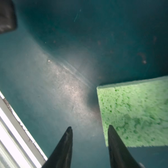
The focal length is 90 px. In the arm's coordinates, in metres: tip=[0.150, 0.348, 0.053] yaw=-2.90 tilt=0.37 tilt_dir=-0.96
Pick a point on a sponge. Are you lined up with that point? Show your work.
Sponge: at (157, 110)
Going straight down, the gripper lands at: (91, 110)
Gap right in the image: about 0.073 m
Gap up in the image: about 0.015 m
Image right, in the arm's axes = (cos(yaw), sin(yaw)) = (cos(-2.90), sin(-2.90)) = (-0.971, -0.239)
Image up, in the arm's axes = (-sin(yaw), cos(yaw)) = (0.239, -0.971)
Move = gap right * image right + gap up * image up = 0.073 * (-0.971, -0.239) + 0.015 * (0.239, -0.971) = (-0.067, -0.032) m
Goal = tip + move = (0.150, 0.348) + (-0.067, -0.032) = (0.083, 0.316) m
Length of the move = sqrt((-0.067)^2 + (-0.032)^2) = 0.074 m
Lined up (within 0.02 m)? 0.074 >= 0.02, so no
